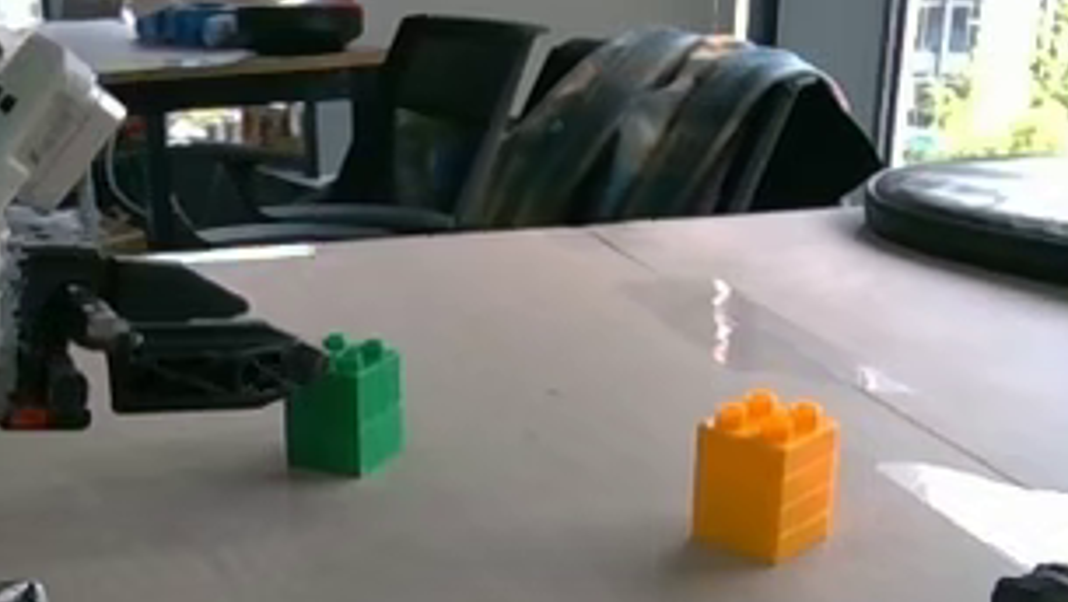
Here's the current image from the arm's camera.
Input: From the camera's angle, does the yellow cube at 765,474 head right if it's pushed at the green cube at 344,421?
[A] yes
[B] no
Output: B
Input: If the arm is centered on the green cube at 344,421 and needs to be centered on the yellow cube at 765,474, does it move right or left in the camera view?
[A] left
[B] right
Output: B
